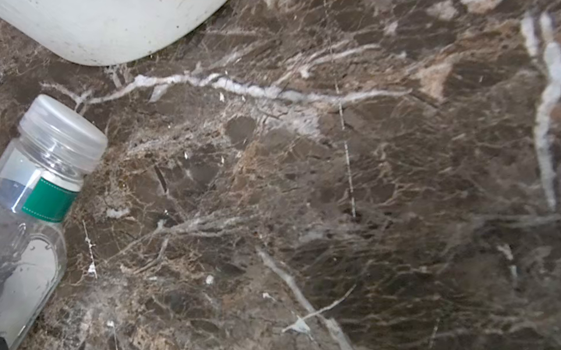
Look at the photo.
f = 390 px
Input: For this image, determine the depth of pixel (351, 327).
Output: 15.6 cm
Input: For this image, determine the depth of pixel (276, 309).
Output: 16.5 cm
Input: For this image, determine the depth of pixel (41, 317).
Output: 19.8 cm
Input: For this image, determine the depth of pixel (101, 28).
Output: 19.8 cm
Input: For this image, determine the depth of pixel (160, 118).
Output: 21.2 cm
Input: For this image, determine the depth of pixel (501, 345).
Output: 14.3 cm
